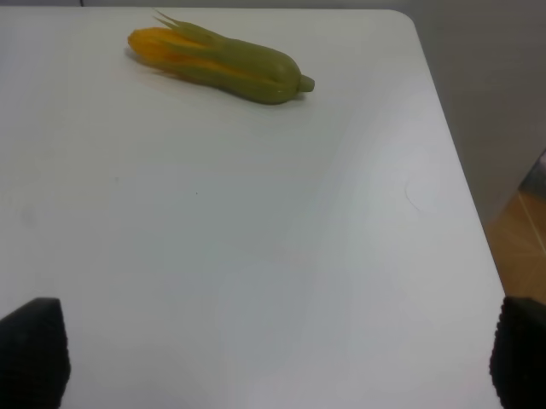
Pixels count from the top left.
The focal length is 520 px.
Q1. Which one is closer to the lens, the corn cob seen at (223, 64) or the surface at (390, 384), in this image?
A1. The surface at (390, 384) is closer.

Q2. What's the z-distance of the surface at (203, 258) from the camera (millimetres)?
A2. It's roughly 404 mm from the lens.

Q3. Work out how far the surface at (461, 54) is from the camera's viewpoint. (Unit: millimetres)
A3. 768 mm or so.

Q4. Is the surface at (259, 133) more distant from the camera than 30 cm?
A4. Yes

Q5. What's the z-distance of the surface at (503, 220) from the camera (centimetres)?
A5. That's 146.3 cm.

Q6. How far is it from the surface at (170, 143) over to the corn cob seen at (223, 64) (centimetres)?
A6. I get 10.1 cm.

